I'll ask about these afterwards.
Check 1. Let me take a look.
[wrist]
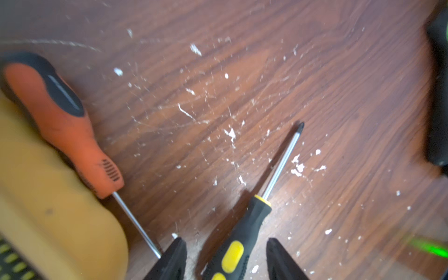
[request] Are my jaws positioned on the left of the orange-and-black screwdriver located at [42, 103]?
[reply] Nope.
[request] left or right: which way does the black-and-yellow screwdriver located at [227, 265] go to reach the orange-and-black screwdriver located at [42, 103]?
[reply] Left.
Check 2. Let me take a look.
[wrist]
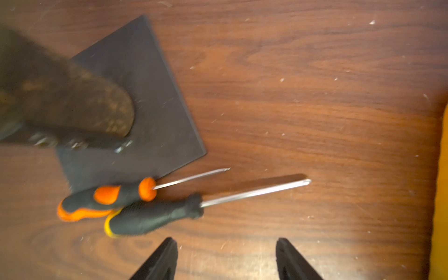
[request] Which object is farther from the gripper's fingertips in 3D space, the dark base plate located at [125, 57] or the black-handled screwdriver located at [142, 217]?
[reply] The dark base plate.
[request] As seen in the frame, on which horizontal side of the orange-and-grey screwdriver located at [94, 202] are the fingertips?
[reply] Right.
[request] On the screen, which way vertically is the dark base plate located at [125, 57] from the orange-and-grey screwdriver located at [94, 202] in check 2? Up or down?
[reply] Up.
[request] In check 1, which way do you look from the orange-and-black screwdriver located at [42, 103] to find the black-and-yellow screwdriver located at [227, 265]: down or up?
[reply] Down.
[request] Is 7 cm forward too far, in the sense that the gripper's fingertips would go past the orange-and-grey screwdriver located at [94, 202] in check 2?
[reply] Yep.
